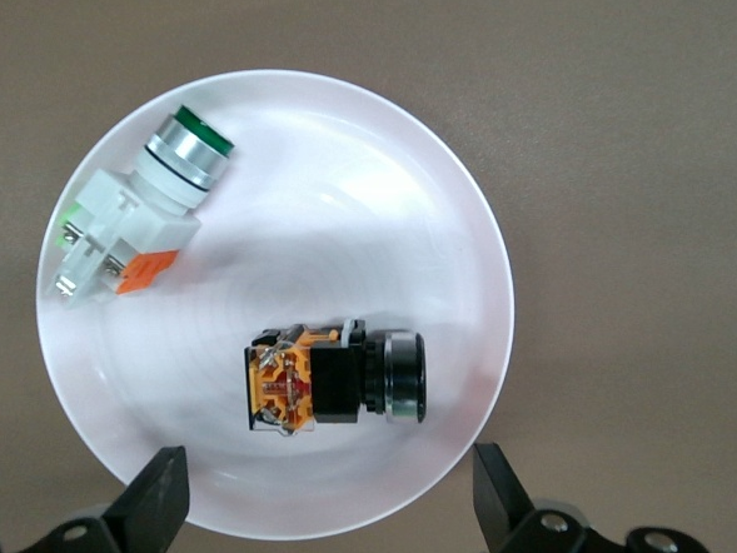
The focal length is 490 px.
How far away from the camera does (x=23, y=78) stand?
0.621 feet

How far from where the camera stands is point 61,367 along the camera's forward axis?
19.0 cm

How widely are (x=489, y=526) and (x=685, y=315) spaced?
134mm

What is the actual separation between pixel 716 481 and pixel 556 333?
0.324ft

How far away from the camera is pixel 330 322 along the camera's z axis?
0.661ft

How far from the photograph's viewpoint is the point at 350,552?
0.216 meters

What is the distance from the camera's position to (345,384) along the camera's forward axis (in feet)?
0.586

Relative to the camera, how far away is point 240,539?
8.48 inches

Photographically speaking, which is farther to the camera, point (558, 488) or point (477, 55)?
point (558, 488)

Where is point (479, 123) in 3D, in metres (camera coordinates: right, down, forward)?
(0.044, -0.061, 0.193)

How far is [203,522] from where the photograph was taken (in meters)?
0.199

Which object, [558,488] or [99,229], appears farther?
[558,488]

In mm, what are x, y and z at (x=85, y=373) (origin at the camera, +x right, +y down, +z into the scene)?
(-115, 40, 194)

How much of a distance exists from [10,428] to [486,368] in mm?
206

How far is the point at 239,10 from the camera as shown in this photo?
0.187m

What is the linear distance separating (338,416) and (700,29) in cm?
20.4

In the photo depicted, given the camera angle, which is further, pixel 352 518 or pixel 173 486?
pixel 352 518

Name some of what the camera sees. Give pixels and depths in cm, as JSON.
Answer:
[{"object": "switch", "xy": [333, 379], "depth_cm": 17.9}, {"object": "plate", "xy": [333, 227], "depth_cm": 19.5}]
